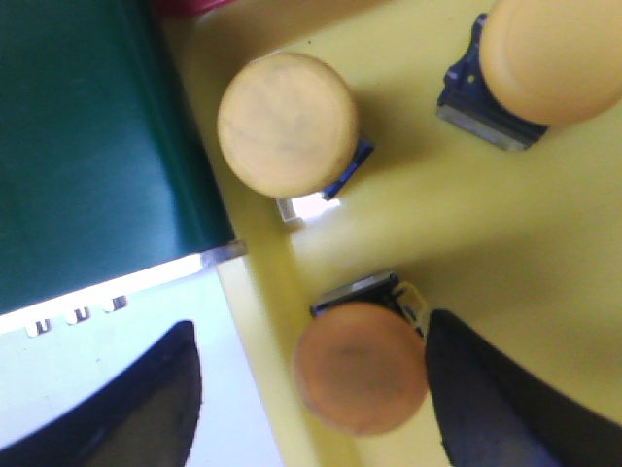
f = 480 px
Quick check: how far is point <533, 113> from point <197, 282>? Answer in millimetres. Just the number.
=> 153
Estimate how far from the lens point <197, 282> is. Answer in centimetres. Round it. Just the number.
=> 22
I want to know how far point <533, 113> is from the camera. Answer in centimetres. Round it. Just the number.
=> 12
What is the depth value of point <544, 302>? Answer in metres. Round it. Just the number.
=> 0.20
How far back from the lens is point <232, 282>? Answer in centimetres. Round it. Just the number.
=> 18
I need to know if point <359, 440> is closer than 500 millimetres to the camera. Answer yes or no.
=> Yes.
